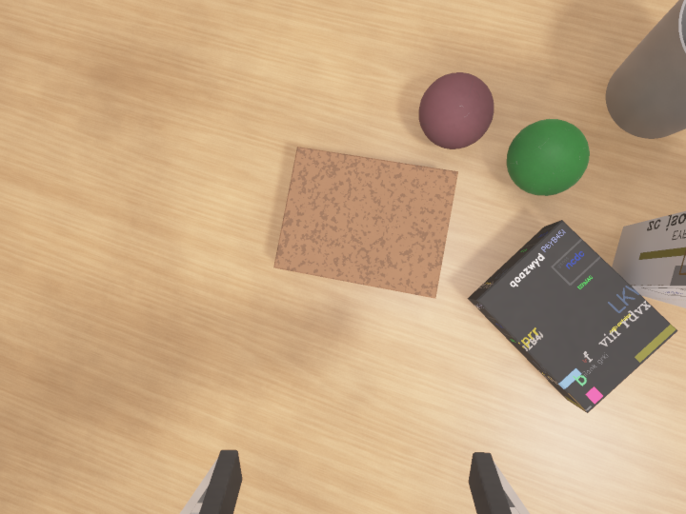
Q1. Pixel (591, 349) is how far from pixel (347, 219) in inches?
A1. 5.5 inches.

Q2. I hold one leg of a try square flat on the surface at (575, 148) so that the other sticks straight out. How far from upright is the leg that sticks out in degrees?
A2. 21°.

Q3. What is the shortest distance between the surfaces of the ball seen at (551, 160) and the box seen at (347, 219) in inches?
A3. 1.1 inches.

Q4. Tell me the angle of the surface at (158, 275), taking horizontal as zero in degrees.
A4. 0°.

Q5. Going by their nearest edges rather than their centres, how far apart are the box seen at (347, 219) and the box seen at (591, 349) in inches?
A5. 0.8 inches.

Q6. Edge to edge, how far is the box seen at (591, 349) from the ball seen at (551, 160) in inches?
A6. 0.6 inches.

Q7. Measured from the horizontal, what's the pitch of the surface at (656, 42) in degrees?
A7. 87°.

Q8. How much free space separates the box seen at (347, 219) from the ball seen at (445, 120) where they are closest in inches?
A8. 0.5 inches.

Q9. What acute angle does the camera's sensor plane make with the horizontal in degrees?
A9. 7°.

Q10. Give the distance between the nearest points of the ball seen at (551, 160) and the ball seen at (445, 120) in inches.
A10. 0.6 inches.

